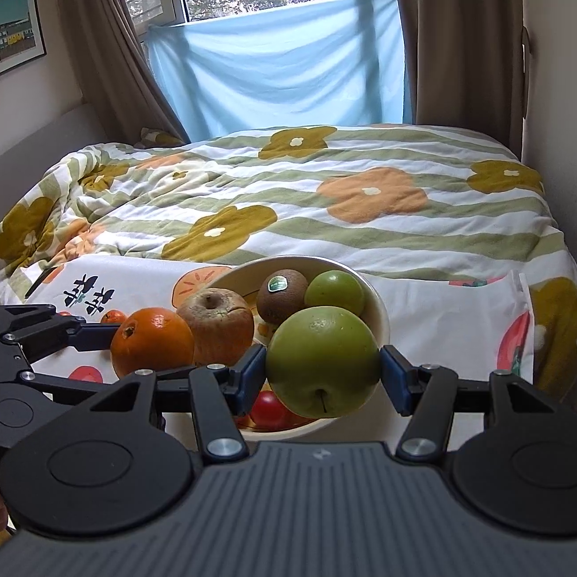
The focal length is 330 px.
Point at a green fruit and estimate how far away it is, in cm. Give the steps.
Pixel: (322, 355)
Edges: (266, 364), (379, 360)
Span in the image = sqrt((379 - 266)^2 + (364 - 360)^2) = 113 px
Physical span ≈ 4.5 cm
Depth = focal length * physical span / span in the image = 330 * 4.5 / 113 = 13.1 cm
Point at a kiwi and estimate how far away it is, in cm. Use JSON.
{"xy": [280, 297], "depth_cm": 29.9}
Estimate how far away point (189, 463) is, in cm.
5.0
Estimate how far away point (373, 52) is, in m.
1.240
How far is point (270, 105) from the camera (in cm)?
148.5
